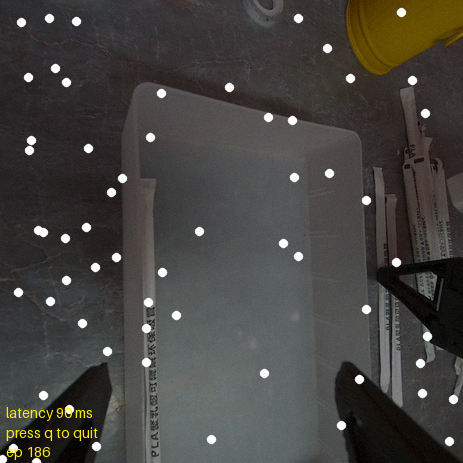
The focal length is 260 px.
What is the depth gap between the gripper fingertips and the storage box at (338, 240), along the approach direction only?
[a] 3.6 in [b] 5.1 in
b
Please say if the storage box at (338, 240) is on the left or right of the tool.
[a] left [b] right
b
